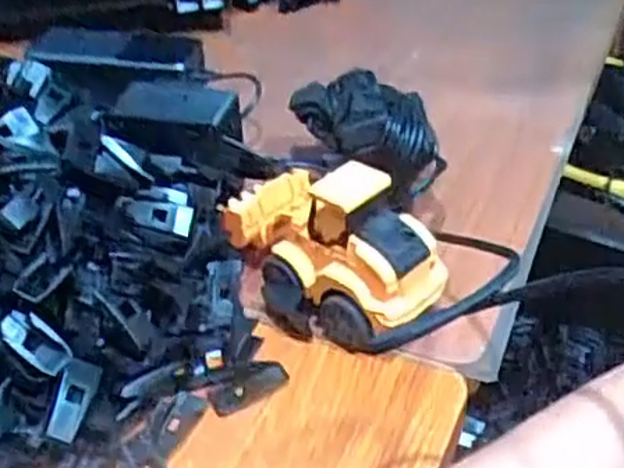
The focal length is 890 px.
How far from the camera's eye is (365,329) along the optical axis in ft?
1.560

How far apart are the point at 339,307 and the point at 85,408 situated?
142mm

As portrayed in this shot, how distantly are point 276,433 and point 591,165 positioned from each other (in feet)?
2.601

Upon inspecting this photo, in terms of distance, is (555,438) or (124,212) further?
(124,212)

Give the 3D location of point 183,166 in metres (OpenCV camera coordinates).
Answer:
(-0.083, -0.043, 0.573)

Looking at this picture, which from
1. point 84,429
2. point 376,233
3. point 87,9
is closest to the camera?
point 84,429

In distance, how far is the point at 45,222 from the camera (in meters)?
0.484

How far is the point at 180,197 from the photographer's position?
1.741ft

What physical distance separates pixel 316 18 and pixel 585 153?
42.9 centimetres

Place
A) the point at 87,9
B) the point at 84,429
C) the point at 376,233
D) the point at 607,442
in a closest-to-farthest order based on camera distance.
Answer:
the point at 607,442 → the point at 84,429 → the point at 376,233 → the point at 87,9

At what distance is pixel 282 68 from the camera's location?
0.826m

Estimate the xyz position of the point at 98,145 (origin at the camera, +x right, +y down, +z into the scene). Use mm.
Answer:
(-125, -52, 524)

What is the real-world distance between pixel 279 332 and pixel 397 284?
3.21 inches

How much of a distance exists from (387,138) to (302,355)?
160 millimetres

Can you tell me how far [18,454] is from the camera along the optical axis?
0.430 m

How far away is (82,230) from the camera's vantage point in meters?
0.499

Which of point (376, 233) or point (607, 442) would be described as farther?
point (376, 233)

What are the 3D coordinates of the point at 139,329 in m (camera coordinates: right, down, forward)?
(-0.089, 0.050, 0.465)

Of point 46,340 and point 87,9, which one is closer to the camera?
point 46,340

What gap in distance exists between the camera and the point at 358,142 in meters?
0.572

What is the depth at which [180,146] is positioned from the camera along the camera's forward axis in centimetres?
58.3

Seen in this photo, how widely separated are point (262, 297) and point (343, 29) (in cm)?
42.6

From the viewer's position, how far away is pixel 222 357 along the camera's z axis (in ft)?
1.610
